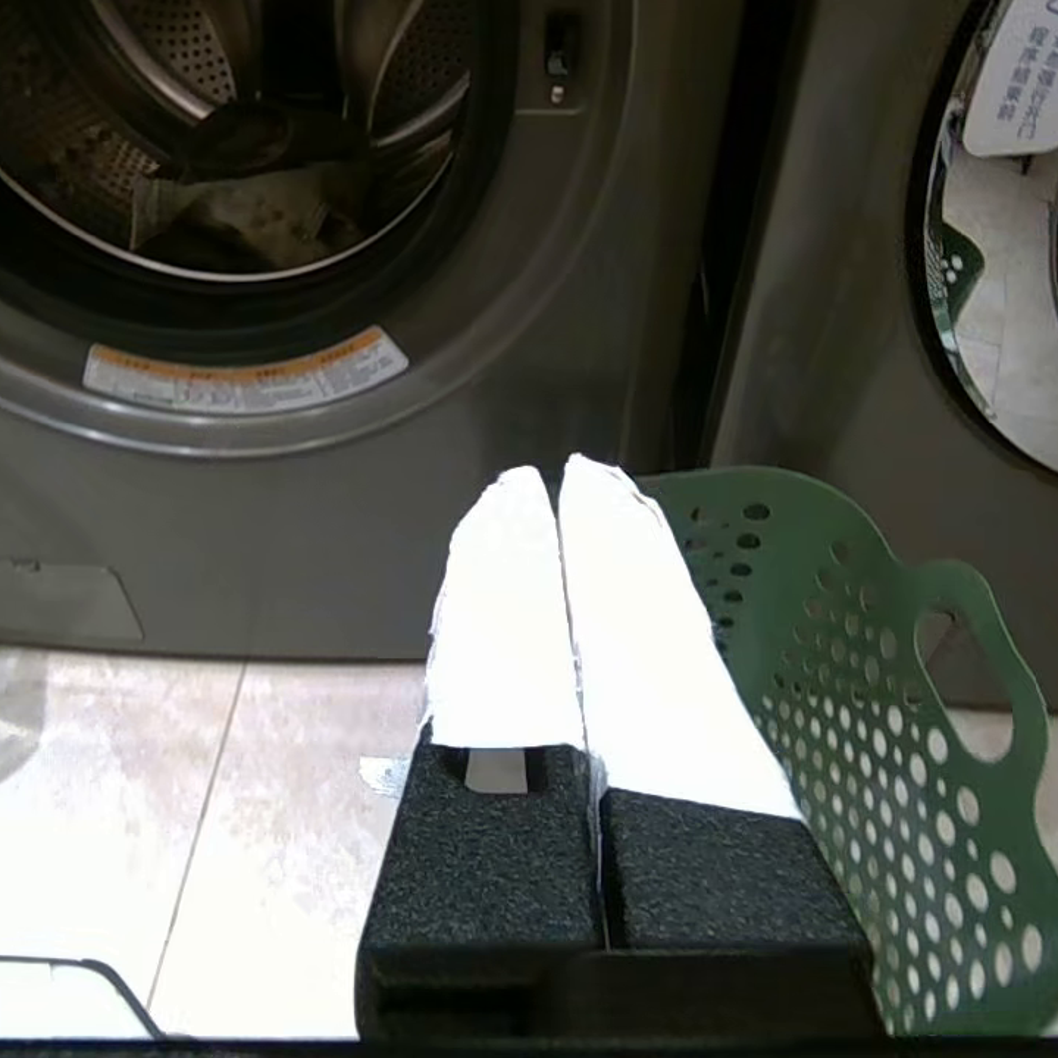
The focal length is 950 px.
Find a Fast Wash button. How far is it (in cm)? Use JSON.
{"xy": [299, 384], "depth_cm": 71.7}
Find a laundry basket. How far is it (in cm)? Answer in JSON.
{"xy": [919, 810], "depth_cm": 60.3}
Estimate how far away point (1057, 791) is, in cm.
86.2
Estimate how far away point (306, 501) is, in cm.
77.4
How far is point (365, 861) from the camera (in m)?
0.805
